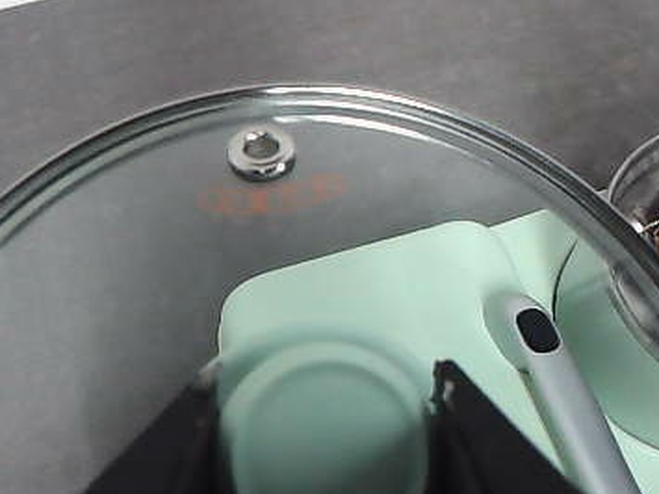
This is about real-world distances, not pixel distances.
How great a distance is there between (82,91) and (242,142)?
1.574ft

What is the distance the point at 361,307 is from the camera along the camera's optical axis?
0.403 meters

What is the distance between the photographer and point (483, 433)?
100 mm

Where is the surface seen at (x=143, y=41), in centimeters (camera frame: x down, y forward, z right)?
(-15.6, 63.2, -14.1)

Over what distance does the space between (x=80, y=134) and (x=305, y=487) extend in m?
0.529

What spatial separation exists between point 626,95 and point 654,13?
0.087m

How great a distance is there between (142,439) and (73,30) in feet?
1.943

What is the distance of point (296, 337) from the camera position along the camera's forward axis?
11.6cm

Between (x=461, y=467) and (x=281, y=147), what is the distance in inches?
3.45

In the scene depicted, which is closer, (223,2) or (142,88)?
(142,88)

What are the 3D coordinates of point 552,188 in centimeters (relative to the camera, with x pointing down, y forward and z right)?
(-1.2, 16.6, 4.4)

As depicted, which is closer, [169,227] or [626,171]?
[169,227]

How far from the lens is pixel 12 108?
0.602 meters

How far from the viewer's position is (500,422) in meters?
0.103

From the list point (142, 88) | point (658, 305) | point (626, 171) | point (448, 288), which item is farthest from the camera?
point (142, 88)

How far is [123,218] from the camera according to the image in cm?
16.8

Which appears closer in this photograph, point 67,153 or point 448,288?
point 67,153

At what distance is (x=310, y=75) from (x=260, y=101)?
464 mm

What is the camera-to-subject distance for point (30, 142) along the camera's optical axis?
58.9cm

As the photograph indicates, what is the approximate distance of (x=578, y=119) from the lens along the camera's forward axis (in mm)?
610

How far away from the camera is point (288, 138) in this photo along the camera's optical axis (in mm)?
169

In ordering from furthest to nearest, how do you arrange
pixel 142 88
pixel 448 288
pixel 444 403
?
pixel 142 88 → pixel 448 288 → pixel 444 403

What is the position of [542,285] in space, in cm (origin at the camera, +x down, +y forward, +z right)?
(2.0, 44.6, 11.2)
